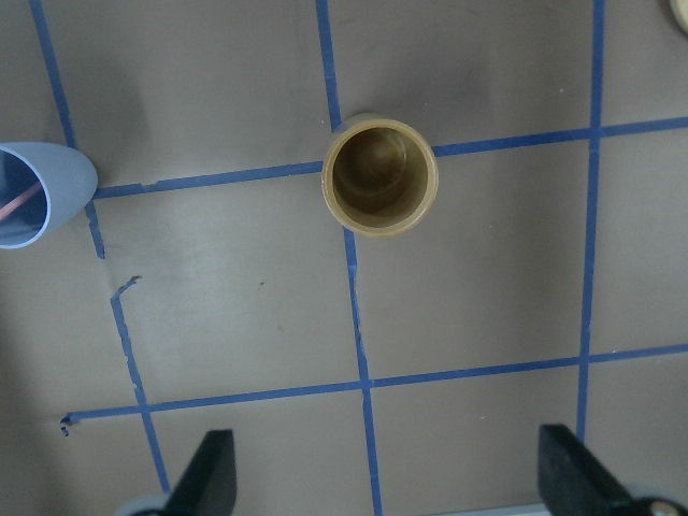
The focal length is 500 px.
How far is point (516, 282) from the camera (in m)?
0.511
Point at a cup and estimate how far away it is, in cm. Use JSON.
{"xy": [381, 166], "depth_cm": 46.2}
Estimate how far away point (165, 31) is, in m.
0.432
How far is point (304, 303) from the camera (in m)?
0.514
